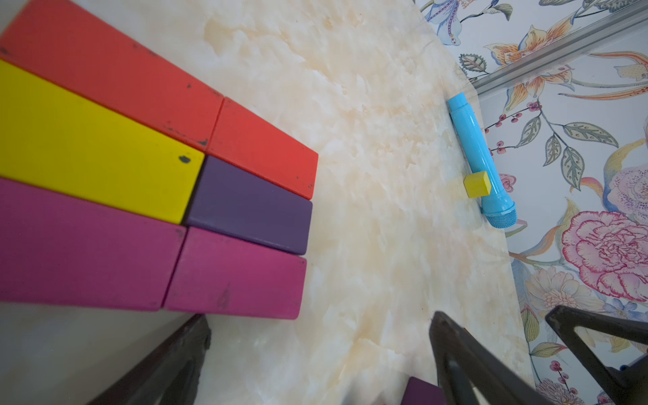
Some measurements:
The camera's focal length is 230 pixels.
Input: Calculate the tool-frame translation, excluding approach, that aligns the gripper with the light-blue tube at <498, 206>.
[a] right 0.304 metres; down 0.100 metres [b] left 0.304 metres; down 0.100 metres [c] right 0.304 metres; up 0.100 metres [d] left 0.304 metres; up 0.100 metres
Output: [a]
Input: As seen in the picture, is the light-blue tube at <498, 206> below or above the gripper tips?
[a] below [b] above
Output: [b]
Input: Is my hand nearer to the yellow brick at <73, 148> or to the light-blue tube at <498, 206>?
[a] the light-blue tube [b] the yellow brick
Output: [b]
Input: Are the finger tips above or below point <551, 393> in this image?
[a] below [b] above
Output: [b]
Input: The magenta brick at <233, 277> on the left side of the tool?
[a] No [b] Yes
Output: [b]
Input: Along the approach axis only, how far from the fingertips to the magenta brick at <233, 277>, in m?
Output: 0.009 metres
